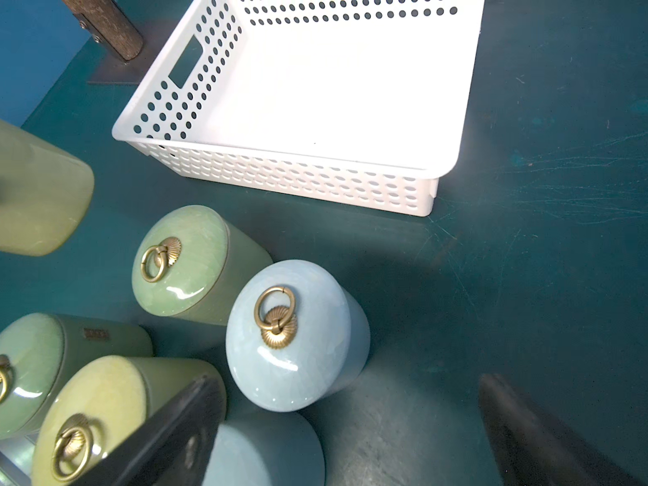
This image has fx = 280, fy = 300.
<question>camera to the basket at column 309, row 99 distance pls
Roughly is fine. Say it as you would aloud.</question>
<answer>Thirty-six centimetres</answer>
<question>What horizontal-and-vertical displacement aligns the gripper with the basket? Roughly is fine. Say it as you would aloud.</question>
<answer>Left by five centimetres, up by eight centimetres</answer>
<question>Relative to the TCP, is the tea canister at column 298, row 327 off to the right? (yes/no)</question>
<answer>No</answer>
<question>Quick one: is the green canister at column 198, row 259 leftward of the tool tip? (yes/no)</question>
<answer>Yes</answer>
<question>What's the approach distance from the fingertips to the green canister at column 198, row 259? Roughly is fine. Say it as you would aloud.</question>
<answer>Eleven centimetres</answer>
